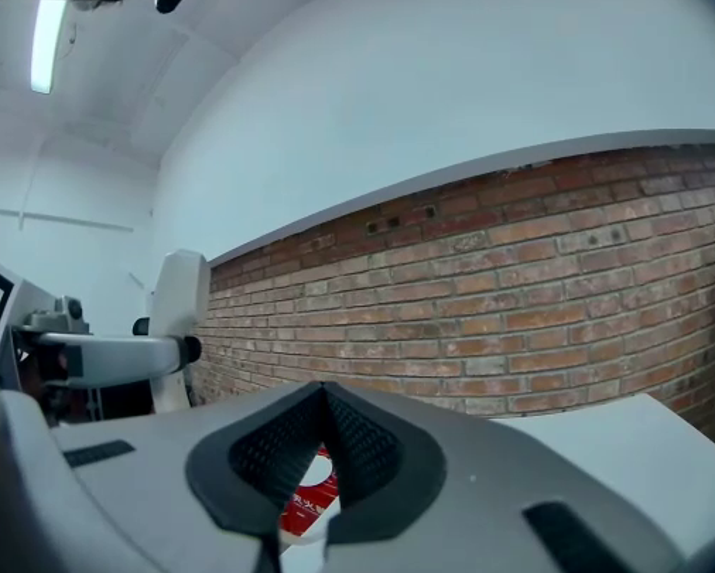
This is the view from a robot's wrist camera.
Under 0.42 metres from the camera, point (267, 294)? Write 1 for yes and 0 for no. 0
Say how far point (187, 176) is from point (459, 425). 1935 millimetres
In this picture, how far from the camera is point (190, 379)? 1345 millimetres
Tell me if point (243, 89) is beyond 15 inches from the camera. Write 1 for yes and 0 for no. 1
